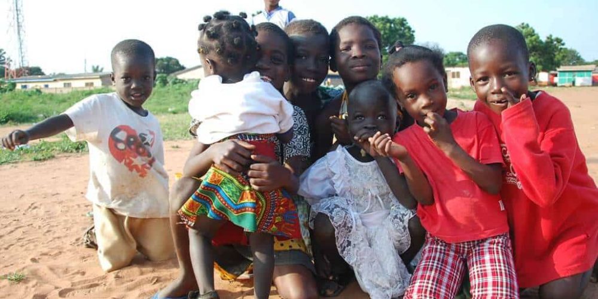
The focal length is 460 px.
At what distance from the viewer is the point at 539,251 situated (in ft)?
8.15

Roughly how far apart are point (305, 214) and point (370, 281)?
591mm

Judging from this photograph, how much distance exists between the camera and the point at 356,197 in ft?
9.05

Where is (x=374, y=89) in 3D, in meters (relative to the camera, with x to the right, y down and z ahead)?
(0.44, -0.35, 2.71)

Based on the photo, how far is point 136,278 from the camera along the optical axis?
319cm

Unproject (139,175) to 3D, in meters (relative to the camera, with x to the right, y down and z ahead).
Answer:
(-1.17, 0.19, 3.40)

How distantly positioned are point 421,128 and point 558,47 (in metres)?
45.5

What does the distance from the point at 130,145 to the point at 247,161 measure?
4.57 feet

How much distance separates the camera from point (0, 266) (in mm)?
3451

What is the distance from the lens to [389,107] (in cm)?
272

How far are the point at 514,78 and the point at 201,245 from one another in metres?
1.83

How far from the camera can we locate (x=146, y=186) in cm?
343

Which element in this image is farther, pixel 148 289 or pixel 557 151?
pixel 148 289

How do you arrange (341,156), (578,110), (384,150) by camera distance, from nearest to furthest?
(384,150) < (341,156) < (578,110)

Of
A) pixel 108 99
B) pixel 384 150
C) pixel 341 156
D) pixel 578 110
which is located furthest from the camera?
pixel 578 110

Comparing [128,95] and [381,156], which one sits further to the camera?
[128,95]

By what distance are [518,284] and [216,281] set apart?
1852mm

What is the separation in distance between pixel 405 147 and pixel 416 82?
0.37 m

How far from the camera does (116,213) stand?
11.3 feet

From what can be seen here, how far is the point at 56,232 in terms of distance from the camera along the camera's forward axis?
428 cm

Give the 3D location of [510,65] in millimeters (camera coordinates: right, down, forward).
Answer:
(1052, -417, 2297)

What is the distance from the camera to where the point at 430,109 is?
2529 mm

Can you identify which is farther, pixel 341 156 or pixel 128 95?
pixel 128 95
